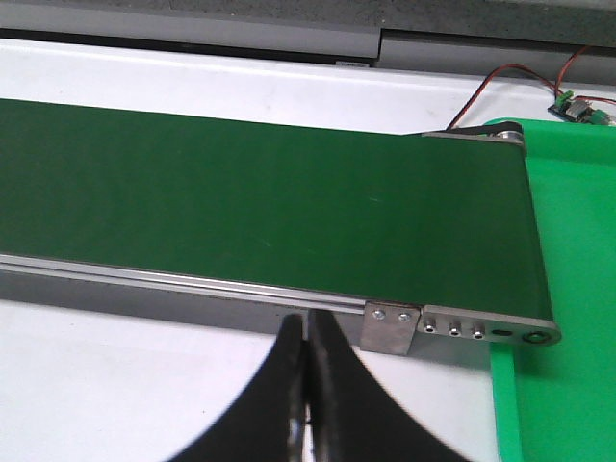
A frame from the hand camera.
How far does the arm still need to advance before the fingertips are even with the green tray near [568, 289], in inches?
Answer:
About 8.8 inches along the axis.
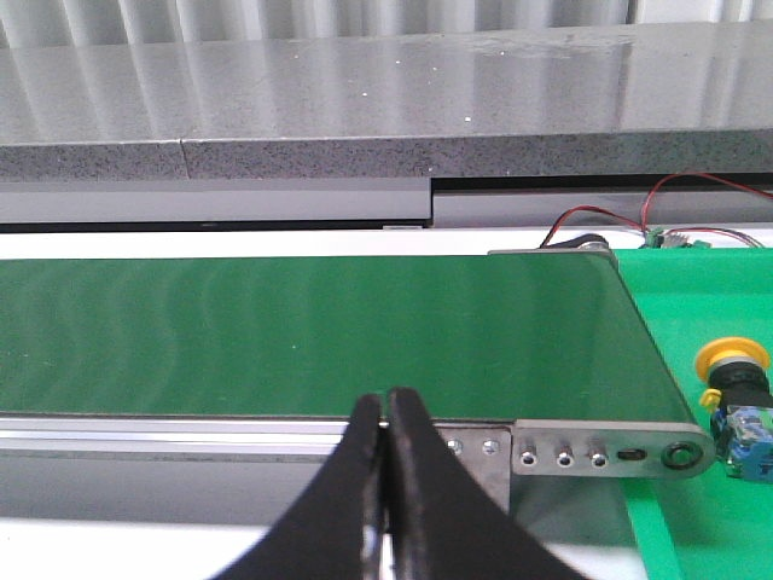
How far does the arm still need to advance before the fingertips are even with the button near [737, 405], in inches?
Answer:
About 6.6 inches along the axis.
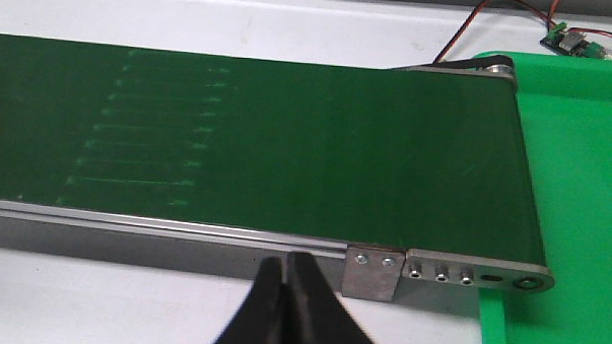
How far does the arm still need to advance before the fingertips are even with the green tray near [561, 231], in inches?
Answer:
About 8.7 inches along the axis.
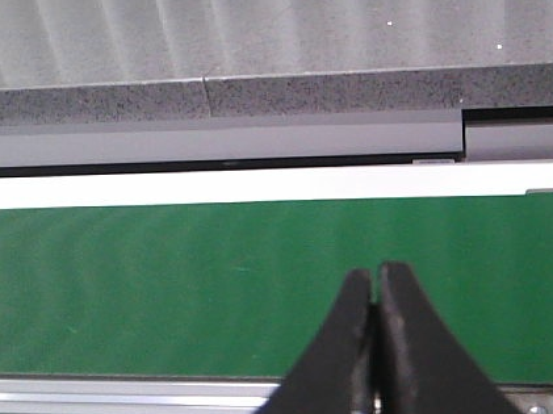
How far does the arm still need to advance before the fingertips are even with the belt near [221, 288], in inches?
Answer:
About 7.3 inches along the axis.
